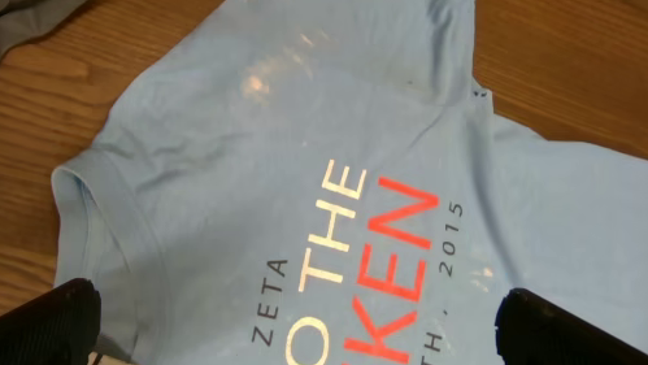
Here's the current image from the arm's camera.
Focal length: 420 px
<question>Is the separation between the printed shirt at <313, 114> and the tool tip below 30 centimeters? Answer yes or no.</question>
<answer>yes</answer>
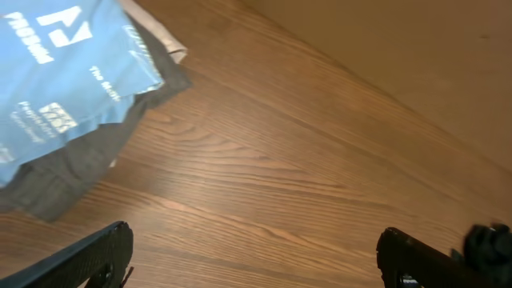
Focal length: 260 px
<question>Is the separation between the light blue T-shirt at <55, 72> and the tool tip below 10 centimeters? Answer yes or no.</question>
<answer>no</answer>
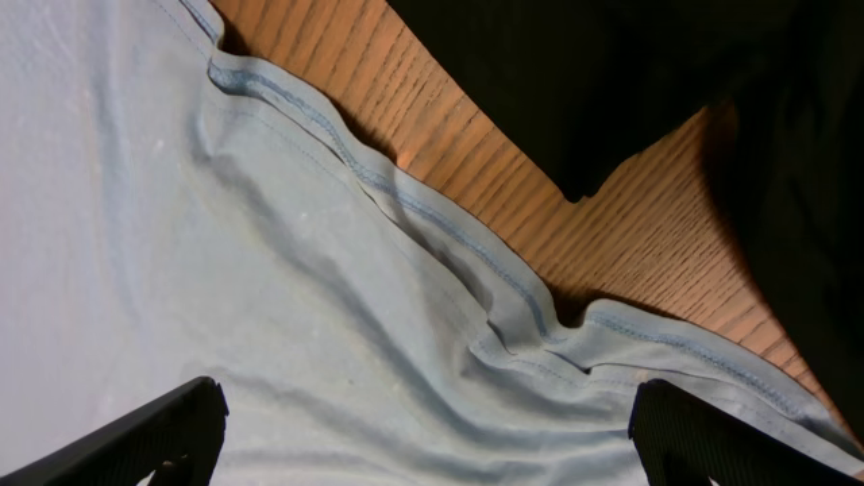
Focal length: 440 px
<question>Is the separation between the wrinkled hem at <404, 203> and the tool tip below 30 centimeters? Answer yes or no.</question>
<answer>yes</answer>
